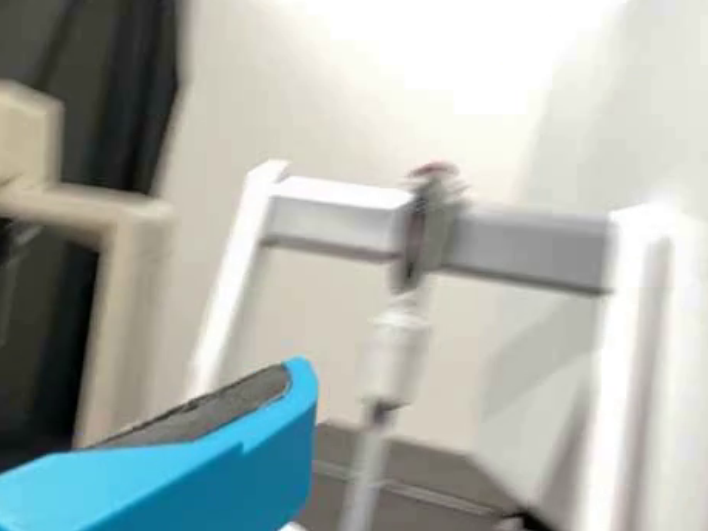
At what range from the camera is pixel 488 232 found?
1.585ft

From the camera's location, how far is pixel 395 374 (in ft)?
1.48

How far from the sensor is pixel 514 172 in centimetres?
139.6

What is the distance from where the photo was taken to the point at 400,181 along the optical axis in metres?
1.44

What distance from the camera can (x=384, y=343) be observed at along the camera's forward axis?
0.46m

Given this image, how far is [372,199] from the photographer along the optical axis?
0.52 meters
